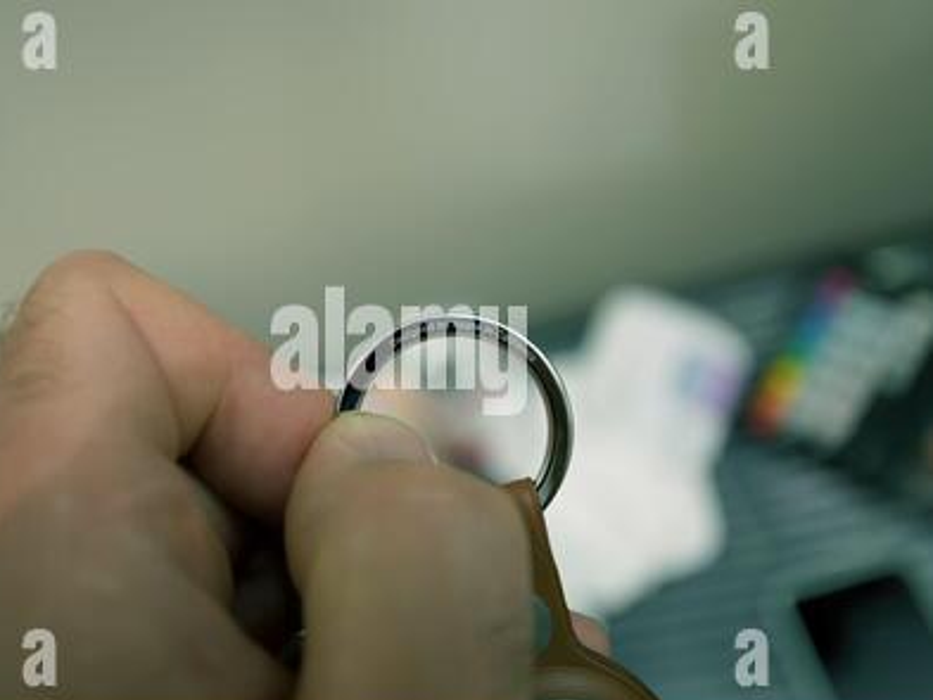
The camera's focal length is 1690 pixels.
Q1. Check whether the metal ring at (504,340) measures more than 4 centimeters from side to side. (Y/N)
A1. N

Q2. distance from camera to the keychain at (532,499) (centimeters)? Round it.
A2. 20 centimeters

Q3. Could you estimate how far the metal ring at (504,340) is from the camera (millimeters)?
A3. 223 millimeters

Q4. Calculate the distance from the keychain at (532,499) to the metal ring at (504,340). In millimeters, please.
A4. 29 millimeters

